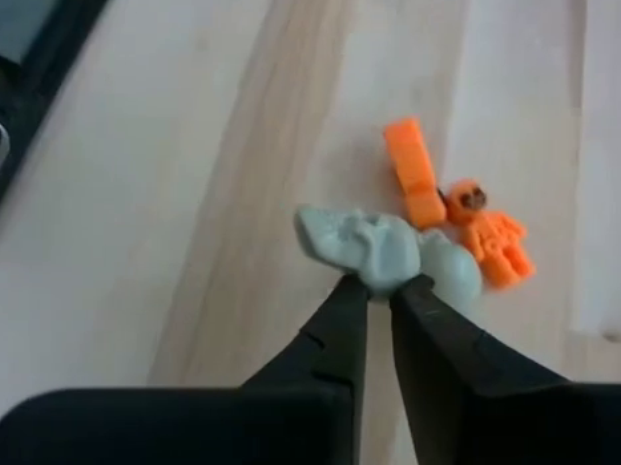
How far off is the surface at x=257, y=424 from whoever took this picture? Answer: 3.6 centimeters
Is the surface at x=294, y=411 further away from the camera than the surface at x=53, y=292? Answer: no
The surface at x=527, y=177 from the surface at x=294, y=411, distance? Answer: 13.3 centimeters
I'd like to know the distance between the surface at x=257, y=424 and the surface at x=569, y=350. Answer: 12.0 centimeters
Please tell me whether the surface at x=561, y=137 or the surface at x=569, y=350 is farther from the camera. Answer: the surface at x=561, y=137
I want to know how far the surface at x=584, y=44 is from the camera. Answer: 15.7 centimeters
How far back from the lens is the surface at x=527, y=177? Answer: 14.1 centimeters
